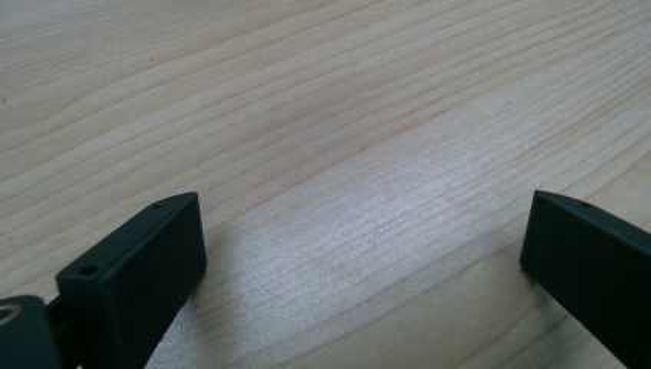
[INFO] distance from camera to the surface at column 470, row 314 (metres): 0.12
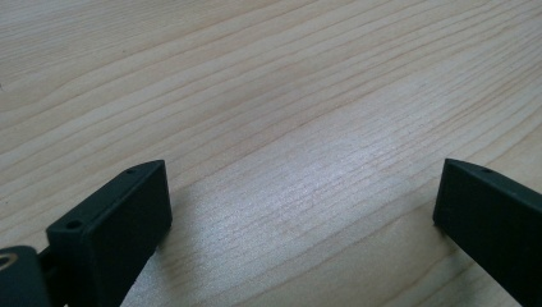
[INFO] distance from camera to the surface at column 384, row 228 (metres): 0.13
